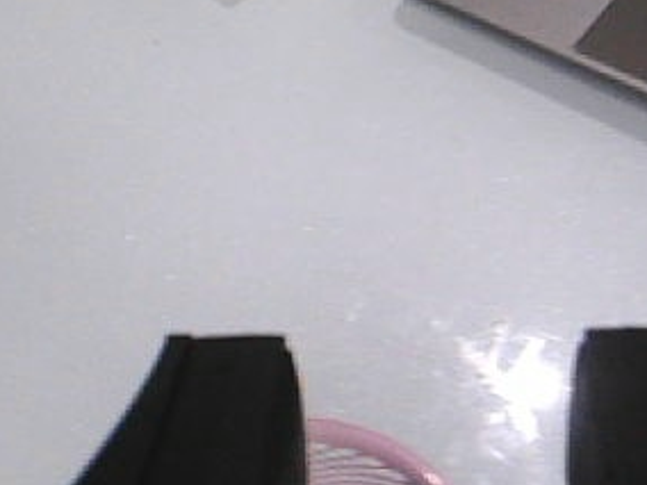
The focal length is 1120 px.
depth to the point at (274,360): 10.8 cm
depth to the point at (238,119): 43.1 cm
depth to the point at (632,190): 39.6 cm
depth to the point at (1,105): 44.4 cm
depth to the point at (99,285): 39.1 cm
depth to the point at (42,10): 47.6 cm
